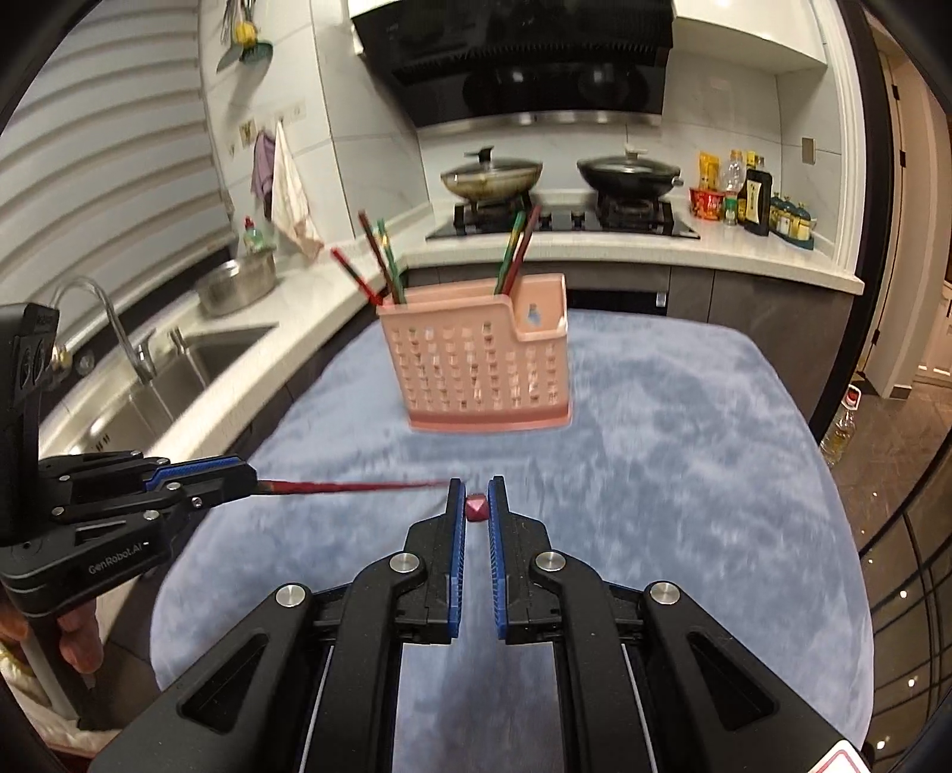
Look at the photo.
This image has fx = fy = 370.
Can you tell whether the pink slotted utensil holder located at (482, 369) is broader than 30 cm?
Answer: Nope
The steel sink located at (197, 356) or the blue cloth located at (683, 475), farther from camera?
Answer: The steel sink
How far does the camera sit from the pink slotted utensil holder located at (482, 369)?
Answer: 36.5 cm
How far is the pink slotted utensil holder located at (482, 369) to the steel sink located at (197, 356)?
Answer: 80.9 cm
